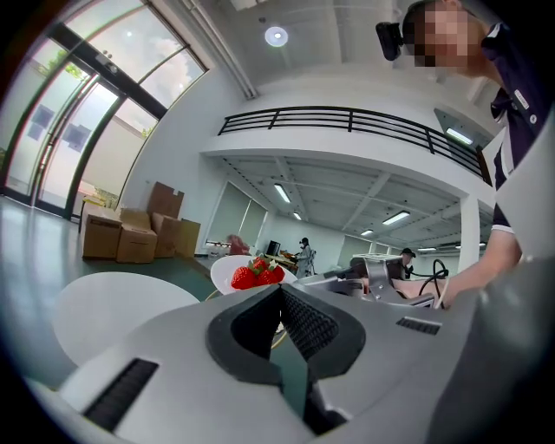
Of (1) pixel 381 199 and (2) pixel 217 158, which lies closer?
(1) pixel 381 199

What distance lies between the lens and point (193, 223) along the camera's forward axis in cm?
293.4

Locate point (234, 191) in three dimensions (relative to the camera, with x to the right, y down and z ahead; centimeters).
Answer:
(-150.7, -101.5, 424.6)

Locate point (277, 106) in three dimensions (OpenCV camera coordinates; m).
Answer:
(-0.051, -2.754, 2.544)

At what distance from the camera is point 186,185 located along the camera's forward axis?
2591 mm

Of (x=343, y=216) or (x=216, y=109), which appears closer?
(x=216, y=109)

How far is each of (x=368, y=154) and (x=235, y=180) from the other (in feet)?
12.107

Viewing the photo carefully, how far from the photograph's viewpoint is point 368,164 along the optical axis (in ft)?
5.000

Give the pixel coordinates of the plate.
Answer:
(224, 271)

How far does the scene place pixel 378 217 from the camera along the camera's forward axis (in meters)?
3.536

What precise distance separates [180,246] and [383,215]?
17.867 feet

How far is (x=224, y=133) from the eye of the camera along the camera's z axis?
2.832 m

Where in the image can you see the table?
[114, 313]

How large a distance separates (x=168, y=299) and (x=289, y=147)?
2.144 m

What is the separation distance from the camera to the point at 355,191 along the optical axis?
2.785 meters

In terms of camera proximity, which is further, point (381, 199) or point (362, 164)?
point (381, 199)

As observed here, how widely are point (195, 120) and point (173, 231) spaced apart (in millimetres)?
2453

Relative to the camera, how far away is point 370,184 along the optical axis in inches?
89.91

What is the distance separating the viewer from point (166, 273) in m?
1.464
